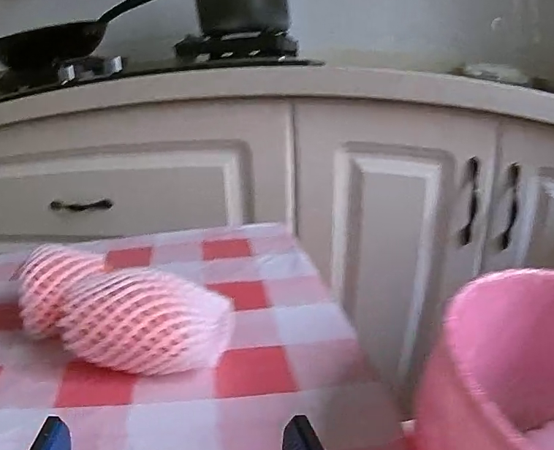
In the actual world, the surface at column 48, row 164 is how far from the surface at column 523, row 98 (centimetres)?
Around 76.7 cm.
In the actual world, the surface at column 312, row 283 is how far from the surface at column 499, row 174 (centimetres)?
Around 36.2 cm.
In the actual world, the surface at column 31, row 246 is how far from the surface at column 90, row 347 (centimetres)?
Around 64.1 cm.
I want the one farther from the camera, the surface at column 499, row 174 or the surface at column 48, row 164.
That's the surface at column 48, row 164.
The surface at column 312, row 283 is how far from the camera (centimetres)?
Depth: 44.4 cm.
